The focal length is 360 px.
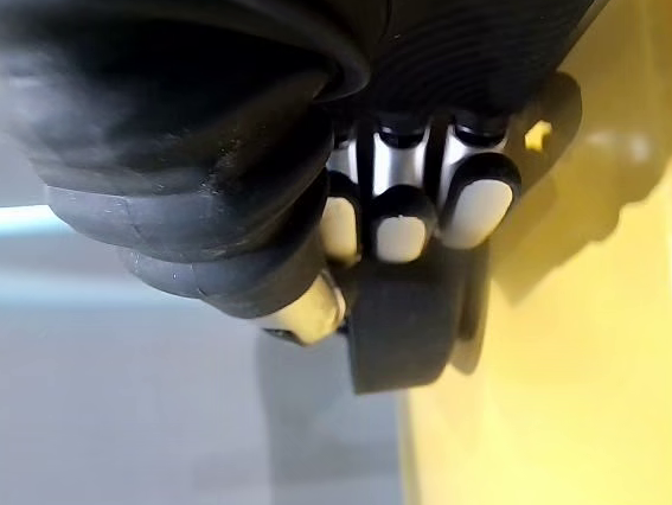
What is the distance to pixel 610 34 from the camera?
4.95 inches

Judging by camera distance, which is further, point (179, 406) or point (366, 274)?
point (179, 406)

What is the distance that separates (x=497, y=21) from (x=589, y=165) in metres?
0.105

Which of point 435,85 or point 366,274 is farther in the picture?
point 366,274

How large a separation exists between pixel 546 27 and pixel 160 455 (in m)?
0.664

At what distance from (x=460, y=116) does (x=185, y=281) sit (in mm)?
85

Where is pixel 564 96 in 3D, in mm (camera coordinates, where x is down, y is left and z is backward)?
(-58, -86, -133)

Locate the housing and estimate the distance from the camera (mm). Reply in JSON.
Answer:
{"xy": [404, 320], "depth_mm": 157}

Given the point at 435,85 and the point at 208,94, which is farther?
the point at 435,85

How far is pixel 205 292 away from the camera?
8.0 cm

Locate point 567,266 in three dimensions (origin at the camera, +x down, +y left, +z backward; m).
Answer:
(0.006, -0.107, -0.164)

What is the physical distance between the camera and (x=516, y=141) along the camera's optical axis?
0.114 m

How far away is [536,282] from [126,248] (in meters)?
0.183

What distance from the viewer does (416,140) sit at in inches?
4.31

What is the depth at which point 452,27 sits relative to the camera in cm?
7.3

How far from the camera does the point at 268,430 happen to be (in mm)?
558

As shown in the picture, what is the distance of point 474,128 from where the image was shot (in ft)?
0.347

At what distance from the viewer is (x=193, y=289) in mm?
80
